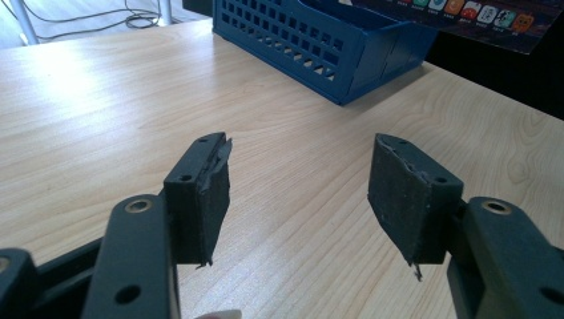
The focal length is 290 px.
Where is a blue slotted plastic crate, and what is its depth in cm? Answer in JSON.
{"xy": [319, 45], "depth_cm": 32.9}
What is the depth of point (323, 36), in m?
0.32
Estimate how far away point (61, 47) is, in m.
0.34
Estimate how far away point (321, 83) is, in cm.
34.9
